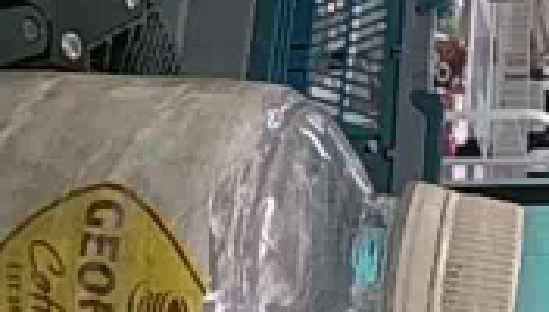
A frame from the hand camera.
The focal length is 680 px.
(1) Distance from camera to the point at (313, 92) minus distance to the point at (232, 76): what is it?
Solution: around 32.6 cm
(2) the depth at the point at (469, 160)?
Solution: around 159.2 cm
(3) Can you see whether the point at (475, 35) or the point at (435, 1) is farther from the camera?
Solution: the point at (475, 35)
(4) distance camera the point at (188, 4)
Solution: around 33.4 cm
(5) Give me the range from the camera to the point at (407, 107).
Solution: around 59.0 cm
